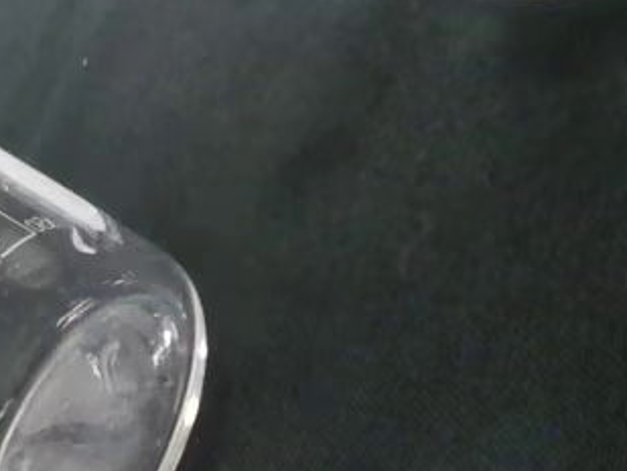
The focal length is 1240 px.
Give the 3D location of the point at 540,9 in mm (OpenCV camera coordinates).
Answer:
(31, -31, 168)

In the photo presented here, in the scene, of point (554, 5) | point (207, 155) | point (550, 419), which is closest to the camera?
point (550, 419)

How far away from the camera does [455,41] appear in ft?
0.59

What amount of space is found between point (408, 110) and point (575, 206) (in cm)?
4.0

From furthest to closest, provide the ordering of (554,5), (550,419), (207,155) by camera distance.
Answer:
(207,155) → (554,5) → (550,419)

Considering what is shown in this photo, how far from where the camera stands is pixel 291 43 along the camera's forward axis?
21.5cm

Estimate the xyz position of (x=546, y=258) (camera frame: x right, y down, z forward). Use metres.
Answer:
(0.027, 0.003, 0.144)

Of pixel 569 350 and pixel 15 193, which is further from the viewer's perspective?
pixel 15 193

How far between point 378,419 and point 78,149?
0.13m

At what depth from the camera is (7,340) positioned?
16.8 centimetres

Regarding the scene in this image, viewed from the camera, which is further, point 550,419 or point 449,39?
point 449,39

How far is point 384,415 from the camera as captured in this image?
15.1 centimetres

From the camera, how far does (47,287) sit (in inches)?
6.73

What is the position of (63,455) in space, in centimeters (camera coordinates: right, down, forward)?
(-3.5, 3.0, 17.3)

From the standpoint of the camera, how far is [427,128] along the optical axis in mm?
173

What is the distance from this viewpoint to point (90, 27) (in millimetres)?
293

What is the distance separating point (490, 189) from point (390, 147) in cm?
2.4

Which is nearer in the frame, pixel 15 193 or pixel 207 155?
pixel 15 193

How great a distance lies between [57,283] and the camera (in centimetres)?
17.2

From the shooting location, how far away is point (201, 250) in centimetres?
20.1

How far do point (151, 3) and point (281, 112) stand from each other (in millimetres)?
80

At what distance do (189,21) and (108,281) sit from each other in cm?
8.9

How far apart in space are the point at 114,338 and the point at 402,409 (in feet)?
0.16
